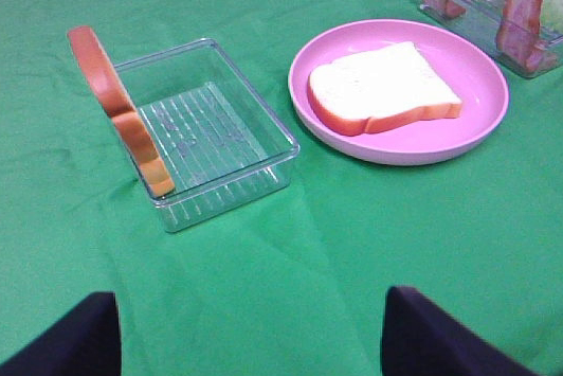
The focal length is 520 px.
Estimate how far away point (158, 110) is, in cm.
54.7
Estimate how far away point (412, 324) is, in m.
0.102
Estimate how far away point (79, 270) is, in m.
0.424
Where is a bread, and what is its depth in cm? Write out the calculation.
Pixel: (379, 90)
Opposite edges: (310, 103), (440, 77)
Size in the image = sqrt((440 - 310)^2 + (103 - 77)^2) = 133 px
True size ≈ 13.4 cm
Distance from the camera = focal length * true size / size in the image = 520 * 13.4 / 133 = 52.4 cm
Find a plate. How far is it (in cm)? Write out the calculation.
Pixel: (425, 142)
Opposite edges: (290, 92), (508, 92)
Size in the image = 508 - 290 = 218 px
True size ≈ 20.6 cm
Distance from the camera = focal length * true size / size in the image = 520 * 20.6 / 218 = 49.1 cm
